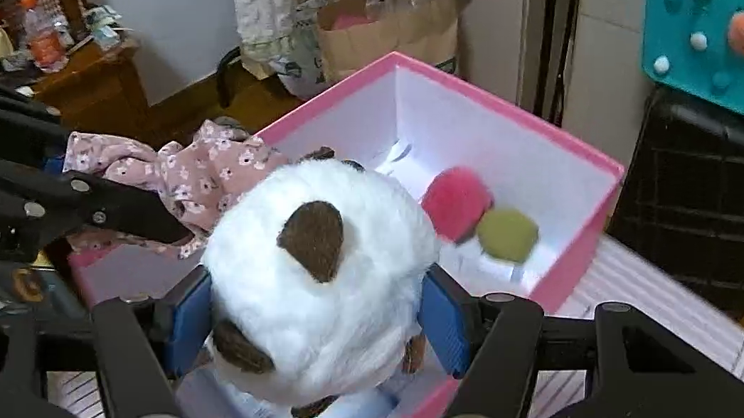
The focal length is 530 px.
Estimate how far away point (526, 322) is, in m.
0.087
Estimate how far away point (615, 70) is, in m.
0.942
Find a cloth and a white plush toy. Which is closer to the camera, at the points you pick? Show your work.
Cloth: pixel (200, 178), depth ≈ 19.2 cm
White plush toy: pixel (319, 261), depth ≈ 11.9 cm
Depths: 11.9 < 19.2
Answer: white plush toy
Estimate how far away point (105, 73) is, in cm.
106.7
